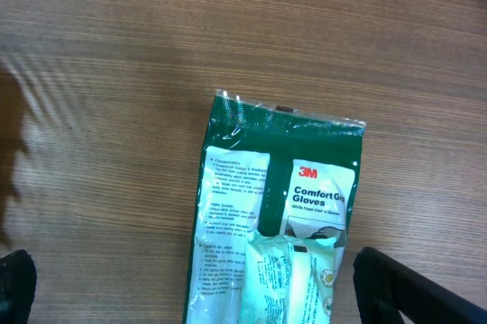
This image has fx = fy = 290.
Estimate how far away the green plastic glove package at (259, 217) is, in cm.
24.1
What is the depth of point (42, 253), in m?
0.228
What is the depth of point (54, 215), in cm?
23.1
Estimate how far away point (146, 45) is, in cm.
24.6
